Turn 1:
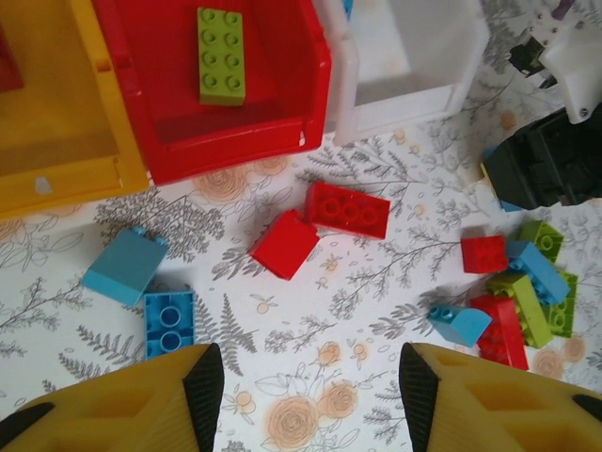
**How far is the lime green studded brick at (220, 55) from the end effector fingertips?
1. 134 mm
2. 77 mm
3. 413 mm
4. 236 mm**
4

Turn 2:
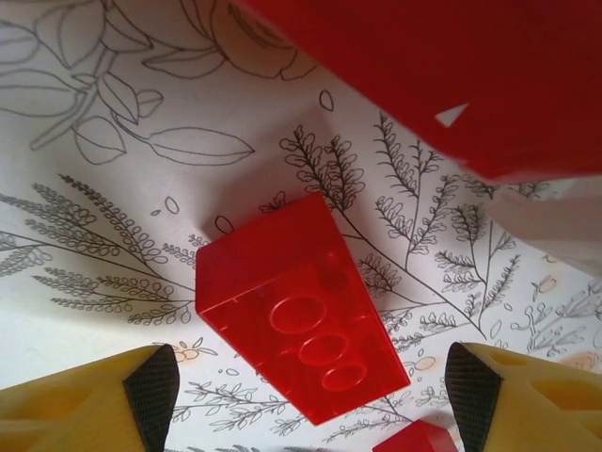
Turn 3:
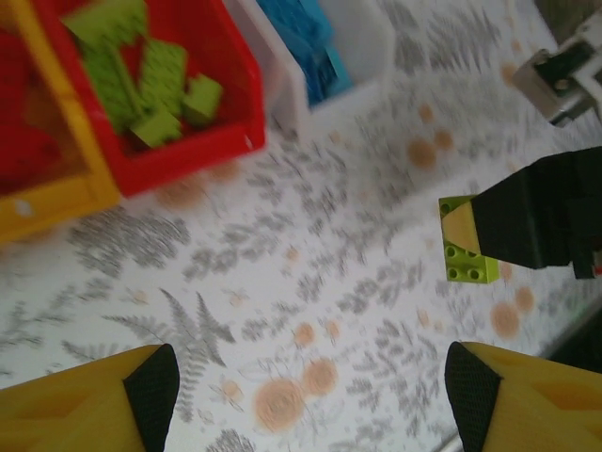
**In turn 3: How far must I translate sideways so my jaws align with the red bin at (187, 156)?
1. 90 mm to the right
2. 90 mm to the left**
2

